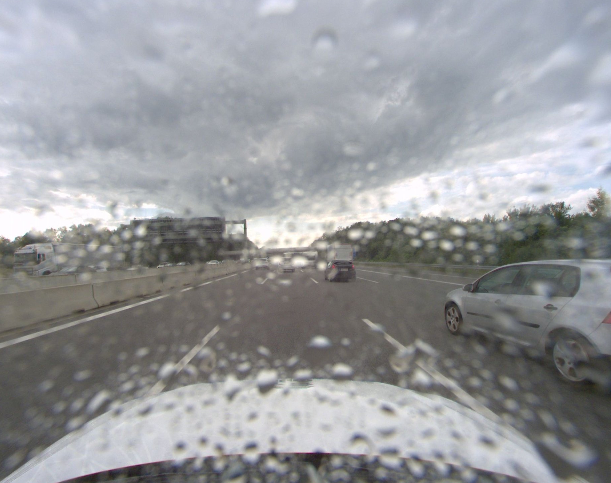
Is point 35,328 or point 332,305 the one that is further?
point 332,305

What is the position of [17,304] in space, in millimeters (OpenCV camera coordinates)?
(-6852, 1477, 7104)

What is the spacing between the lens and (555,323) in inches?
163

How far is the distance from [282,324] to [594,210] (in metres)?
35.8

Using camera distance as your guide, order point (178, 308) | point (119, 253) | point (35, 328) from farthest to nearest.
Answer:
1. point (119, 253)
2. point (178, 308)
3. point (35, 328)

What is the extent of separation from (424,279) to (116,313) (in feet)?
63.9

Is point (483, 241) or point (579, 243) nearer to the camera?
point (579, 243)

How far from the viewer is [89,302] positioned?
384 inches

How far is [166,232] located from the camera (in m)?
68.6

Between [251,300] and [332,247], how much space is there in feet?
104

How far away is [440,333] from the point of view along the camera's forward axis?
651 cm

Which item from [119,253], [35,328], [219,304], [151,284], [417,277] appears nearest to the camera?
[35,328]

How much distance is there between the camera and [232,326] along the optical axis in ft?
23.5

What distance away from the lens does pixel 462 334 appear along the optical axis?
647 cm

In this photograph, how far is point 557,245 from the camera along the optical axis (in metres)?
33.8

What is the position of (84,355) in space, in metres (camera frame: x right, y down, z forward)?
(-3.62, 1.83, 4.94)

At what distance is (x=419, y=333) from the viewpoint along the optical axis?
6.61m

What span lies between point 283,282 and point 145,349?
15301 millimetres

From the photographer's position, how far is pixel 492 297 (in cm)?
540

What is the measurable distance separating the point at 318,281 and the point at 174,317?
14.3m

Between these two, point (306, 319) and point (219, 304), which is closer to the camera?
point (306, 319)

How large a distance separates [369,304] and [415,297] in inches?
114

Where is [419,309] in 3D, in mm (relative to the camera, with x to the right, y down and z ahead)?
(3279, 1967, 9641)
